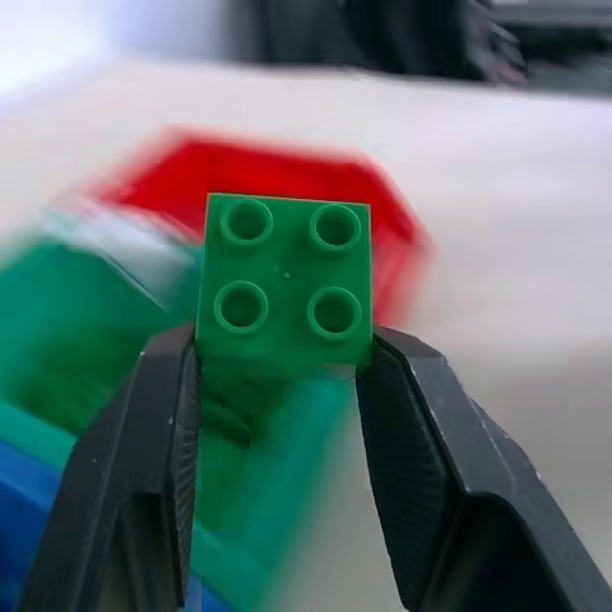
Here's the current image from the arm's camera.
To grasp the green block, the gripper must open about 3 centimeters.
